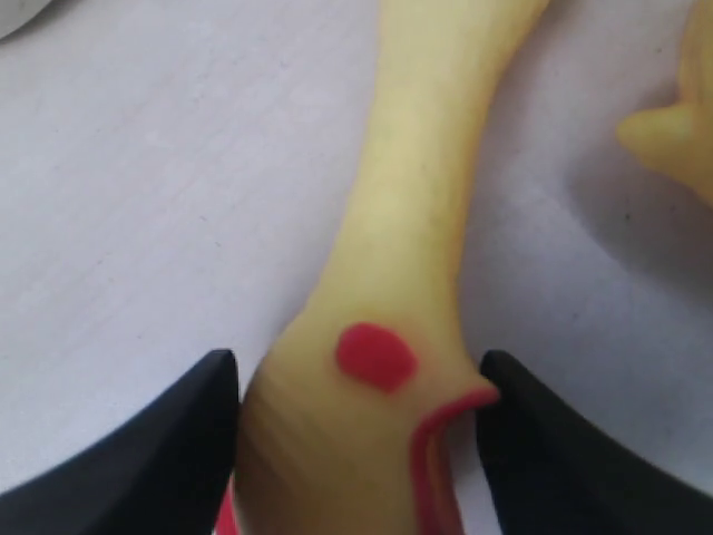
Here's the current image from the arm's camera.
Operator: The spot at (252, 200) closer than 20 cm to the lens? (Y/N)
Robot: Y
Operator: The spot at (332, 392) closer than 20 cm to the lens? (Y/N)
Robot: Y
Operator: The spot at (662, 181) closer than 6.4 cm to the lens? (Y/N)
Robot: N
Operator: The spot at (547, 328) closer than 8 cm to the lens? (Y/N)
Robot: N
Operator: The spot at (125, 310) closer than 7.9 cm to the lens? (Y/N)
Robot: N
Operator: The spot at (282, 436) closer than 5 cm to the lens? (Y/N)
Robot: N
